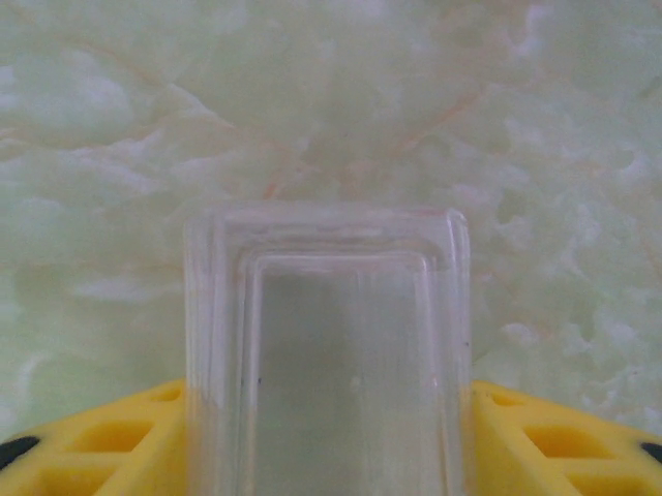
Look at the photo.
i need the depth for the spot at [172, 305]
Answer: 11.7 cm
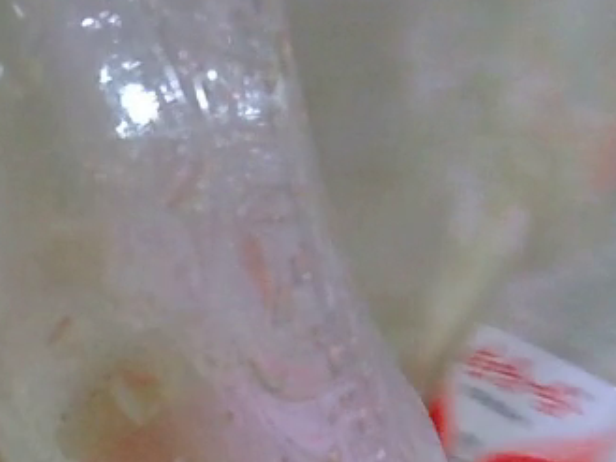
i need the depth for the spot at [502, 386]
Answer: 21.3 cm
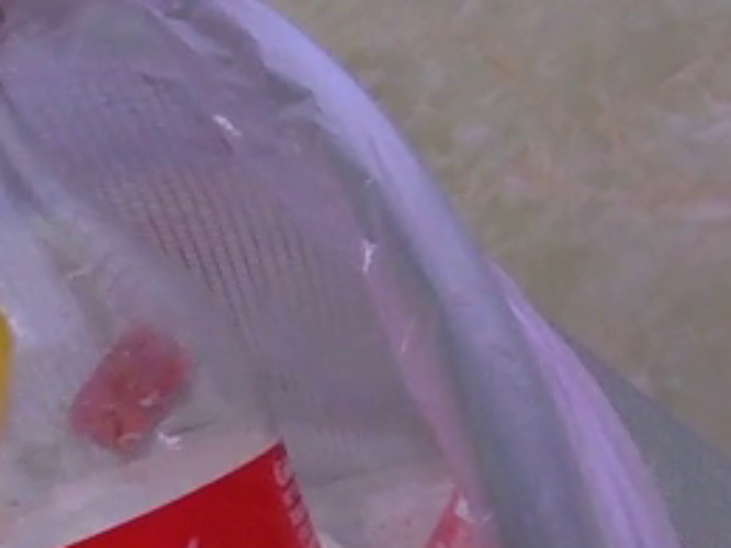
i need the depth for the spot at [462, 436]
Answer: 8.9 cm
